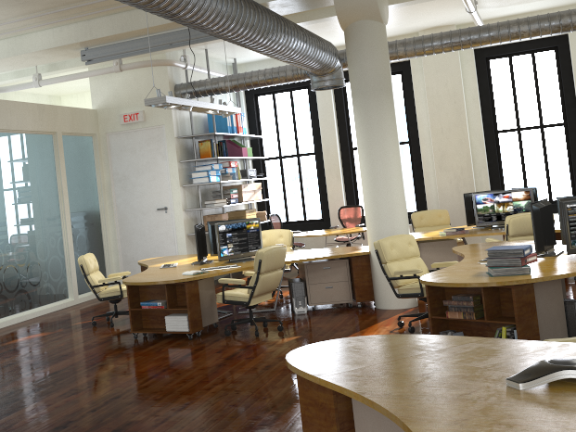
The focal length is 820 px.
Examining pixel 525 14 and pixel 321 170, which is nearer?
pixel 525 14

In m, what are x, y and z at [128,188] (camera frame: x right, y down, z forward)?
(-2.94, -0.50, 15.28)

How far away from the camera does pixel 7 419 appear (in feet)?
21.7

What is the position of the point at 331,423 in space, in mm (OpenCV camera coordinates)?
(213, 1105, 4655)

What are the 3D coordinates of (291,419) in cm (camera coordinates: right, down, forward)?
(1, 150, 633)

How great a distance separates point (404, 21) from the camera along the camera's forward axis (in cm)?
1587

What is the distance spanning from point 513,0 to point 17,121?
28.6 feet

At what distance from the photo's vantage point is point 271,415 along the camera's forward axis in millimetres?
6450

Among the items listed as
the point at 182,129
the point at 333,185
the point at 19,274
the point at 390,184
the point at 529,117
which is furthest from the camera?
the point at 529,117

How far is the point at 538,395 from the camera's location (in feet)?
12.7

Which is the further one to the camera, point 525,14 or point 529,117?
point 529,117

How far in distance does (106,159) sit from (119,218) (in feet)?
3.75

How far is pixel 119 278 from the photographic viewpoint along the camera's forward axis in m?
11.1

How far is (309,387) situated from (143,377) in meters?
3.57

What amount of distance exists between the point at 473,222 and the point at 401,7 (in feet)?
12.3

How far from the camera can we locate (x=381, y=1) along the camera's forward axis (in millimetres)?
11108

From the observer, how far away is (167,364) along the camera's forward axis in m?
8.50

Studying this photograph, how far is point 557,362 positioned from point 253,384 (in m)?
3.81

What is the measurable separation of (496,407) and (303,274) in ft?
25.9

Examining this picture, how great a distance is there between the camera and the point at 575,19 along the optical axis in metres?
12.8

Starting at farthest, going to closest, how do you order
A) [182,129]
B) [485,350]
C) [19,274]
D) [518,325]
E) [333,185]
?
[333,185] → [182,129] → [19,274] → [518,325] → [485,350]

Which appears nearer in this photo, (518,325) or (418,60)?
(518,325)

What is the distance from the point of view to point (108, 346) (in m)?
9.76
